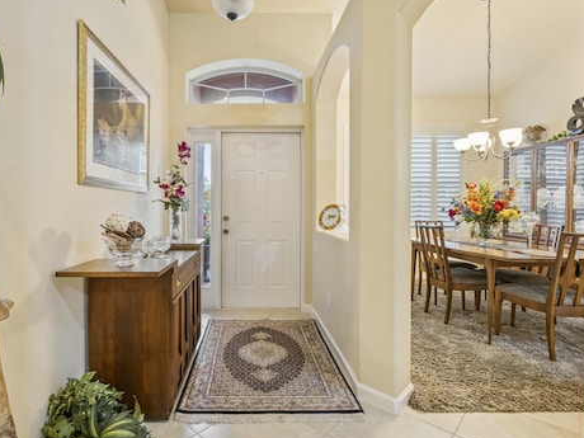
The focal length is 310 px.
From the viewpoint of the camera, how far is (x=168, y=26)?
335 centimetres

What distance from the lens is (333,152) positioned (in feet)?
11.1

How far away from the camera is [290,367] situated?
2300 millimetres

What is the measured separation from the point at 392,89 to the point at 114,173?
182cm

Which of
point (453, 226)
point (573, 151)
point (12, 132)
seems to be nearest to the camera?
point (12, 132)

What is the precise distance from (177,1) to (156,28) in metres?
0.59

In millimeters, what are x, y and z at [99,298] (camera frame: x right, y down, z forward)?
(-1049, 434, 1555)

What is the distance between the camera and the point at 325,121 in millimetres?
3360

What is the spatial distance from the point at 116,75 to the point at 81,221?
1.07 metres

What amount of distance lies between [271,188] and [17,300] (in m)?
2.77

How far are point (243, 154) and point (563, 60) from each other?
4244mm

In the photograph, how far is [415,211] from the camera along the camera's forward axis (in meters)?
5.30

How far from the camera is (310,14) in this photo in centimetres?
355

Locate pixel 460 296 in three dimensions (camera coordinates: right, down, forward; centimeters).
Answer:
(212, 100, 435)

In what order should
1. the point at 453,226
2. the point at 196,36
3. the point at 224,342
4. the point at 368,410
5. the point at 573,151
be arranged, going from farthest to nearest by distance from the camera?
the point at 453,226 > the point at 573,151 > the point at 196,36 > the point at 224,342 > the point at 368,410

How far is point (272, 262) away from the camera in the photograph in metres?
3.70

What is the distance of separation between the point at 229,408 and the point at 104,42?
242 centimetres

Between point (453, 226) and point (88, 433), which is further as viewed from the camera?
point (453, 226)

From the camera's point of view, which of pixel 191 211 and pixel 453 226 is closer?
pixel 191 211

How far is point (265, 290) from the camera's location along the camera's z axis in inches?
145

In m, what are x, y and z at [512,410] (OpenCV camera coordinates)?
(1.26, 1.12, 2.01)

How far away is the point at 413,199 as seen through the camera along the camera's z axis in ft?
17.3

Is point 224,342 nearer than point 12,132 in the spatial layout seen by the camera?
No
